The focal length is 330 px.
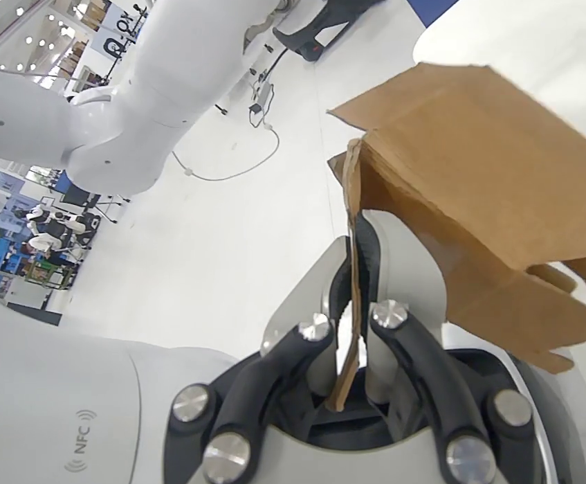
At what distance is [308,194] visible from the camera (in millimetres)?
1865

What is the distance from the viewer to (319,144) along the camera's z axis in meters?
1.977

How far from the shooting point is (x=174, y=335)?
234.6 cm

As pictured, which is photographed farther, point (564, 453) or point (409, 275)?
point (564, 453)

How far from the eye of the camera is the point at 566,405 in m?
0.537

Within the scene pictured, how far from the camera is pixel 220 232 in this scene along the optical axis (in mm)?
2474

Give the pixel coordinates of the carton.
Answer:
(501, 210)

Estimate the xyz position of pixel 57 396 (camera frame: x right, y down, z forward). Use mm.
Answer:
(-155, 102, 236)

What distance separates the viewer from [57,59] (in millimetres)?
5021

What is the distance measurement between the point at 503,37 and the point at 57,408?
588 mm

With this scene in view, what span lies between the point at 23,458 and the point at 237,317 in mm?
1733

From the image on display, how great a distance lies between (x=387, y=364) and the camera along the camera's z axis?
0.078 metres

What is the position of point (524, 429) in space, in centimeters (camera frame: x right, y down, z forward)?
(4.4, 3.6, 5.7)

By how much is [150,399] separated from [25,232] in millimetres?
5189

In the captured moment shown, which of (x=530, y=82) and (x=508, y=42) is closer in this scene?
(x=530, y=82)

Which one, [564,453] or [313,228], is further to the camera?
[313,228]

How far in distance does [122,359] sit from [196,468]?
26.4cm

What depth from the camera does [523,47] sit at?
0.356m
